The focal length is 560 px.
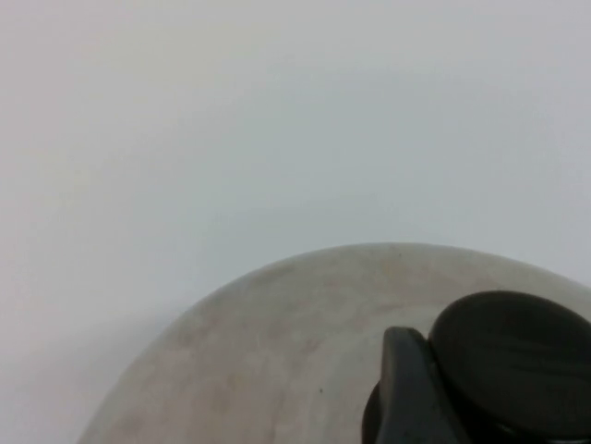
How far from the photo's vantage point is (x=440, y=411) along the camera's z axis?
0.08m

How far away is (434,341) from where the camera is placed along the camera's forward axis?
9.7 centimetres

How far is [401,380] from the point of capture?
0.289 feet

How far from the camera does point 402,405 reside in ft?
0.27
